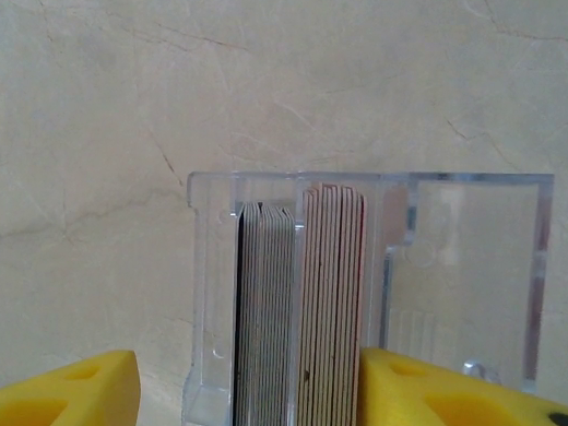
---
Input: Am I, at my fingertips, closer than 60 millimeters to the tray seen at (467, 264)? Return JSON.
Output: {"result": false}
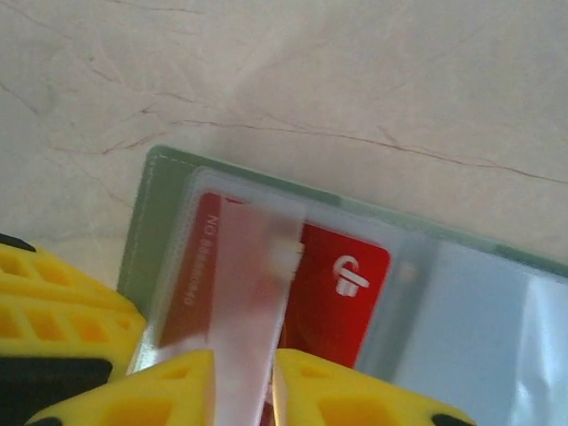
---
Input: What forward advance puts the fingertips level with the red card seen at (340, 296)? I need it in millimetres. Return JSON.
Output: {"result_mm": 24}
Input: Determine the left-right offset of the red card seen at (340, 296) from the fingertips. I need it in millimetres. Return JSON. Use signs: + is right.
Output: {"right_mm": 26}
